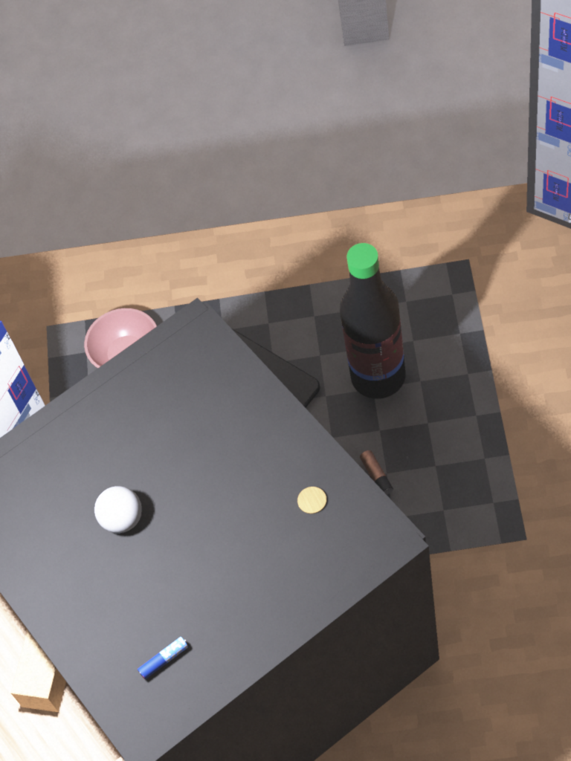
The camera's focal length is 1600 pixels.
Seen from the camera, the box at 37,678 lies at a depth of 4.6ft.
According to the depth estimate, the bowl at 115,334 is 5.9ft from the camera.
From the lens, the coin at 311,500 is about 4.5ft away.
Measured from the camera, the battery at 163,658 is 4.3ft away.
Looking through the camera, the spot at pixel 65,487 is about 4.6ft away.
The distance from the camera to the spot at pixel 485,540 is 5.3ft.
